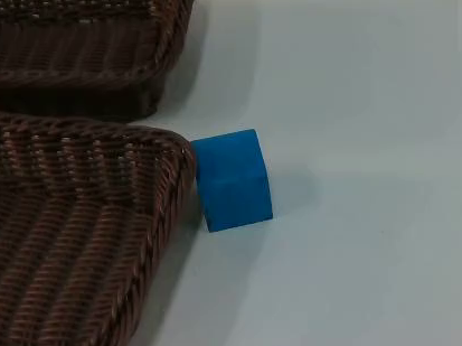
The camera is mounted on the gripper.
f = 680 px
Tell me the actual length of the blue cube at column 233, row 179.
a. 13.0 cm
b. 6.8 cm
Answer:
b.
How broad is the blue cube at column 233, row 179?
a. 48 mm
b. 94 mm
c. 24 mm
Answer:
a.
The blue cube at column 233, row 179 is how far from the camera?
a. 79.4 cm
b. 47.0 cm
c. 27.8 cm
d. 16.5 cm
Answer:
b.
